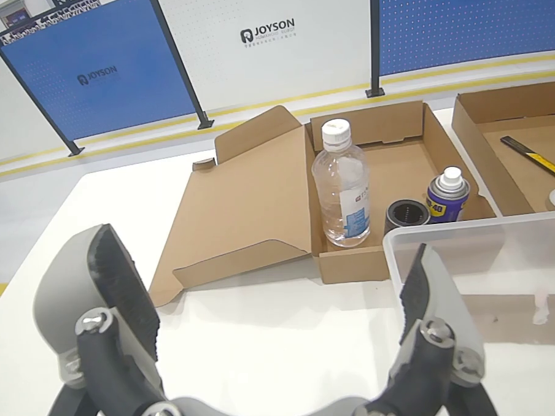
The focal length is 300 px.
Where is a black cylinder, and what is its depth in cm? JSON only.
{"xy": [406, 215], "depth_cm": 36.5}
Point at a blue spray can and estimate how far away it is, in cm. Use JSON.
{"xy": [446, 195], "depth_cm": 33.1}
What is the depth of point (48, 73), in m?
2.478
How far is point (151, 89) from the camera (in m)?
2.541
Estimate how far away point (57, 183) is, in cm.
269.2
